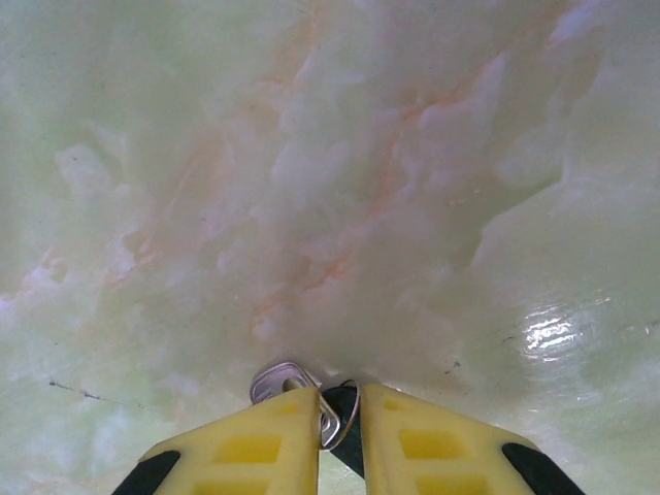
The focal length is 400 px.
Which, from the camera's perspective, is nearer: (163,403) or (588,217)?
(588,217)

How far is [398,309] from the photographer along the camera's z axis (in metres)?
0.098

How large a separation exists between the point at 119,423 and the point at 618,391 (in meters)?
0.138

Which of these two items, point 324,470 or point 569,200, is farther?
point 324,470

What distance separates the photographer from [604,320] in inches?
3.50

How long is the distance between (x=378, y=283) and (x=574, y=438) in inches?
2.37

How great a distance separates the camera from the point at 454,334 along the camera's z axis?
0.317 ft

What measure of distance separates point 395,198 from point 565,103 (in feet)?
0.130

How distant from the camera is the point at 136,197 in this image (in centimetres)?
10.7

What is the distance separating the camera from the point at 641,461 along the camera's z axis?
94 millimetres

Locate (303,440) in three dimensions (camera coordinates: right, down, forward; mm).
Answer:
(-5, 33, 68)

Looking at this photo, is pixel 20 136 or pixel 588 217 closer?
pixel 588 217

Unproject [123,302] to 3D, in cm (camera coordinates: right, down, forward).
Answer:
(-6.0, 1.6, 11.5)

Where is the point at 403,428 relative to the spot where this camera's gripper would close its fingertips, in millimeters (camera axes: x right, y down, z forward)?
(11, -5, -22)

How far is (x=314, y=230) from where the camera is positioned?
0.099m

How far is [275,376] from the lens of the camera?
108 millimetres

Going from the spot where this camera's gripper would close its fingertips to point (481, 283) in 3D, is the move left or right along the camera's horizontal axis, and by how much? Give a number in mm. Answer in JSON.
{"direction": "right", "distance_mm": 33}

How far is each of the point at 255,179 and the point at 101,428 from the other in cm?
9.6

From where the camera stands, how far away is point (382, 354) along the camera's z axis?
0.102 meters

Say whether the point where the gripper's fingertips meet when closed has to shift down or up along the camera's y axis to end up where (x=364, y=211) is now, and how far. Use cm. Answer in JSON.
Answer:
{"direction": "up", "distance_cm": 4.5}

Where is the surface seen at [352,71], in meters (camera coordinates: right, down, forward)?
(0.004, -0.039, 0.089)

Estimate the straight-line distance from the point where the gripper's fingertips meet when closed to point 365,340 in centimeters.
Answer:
1.7

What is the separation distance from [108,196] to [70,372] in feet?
0.194

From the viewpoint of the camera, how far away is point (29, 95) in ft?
0.353
